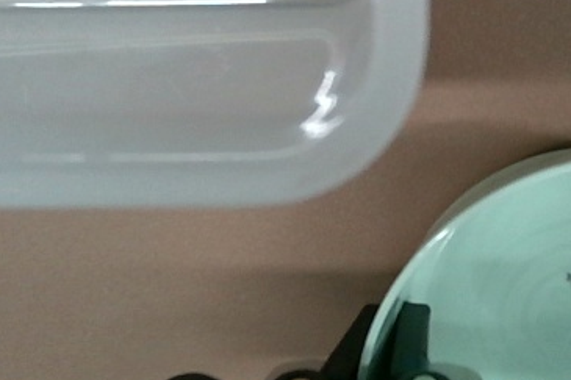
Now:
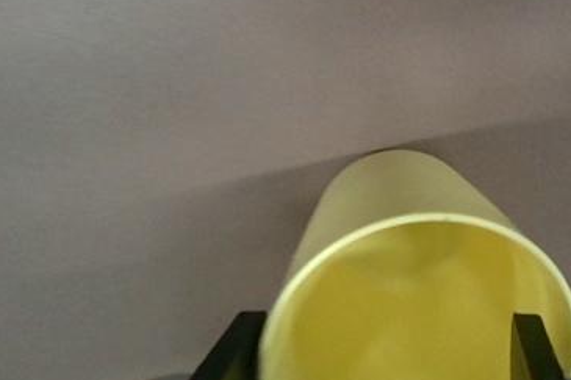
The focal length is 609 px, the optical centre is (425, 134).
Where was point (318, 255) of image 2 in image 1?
moved
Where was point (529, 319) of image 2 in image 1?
on the gripper
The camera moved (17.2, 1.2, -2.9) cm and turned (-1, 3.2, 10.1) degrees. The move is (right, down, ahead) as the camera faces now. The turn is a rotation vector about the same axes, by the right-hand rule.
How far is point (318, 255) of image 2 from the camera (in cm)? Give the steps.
Same point in image 1: it moved, so can't triangulate
Depth ≈ 13.0 cm
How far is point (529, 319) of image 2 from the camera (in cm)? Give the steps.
Same point in image 1: it moves with the camera, so can't triangulate
Depth ≈ 14.9 cm
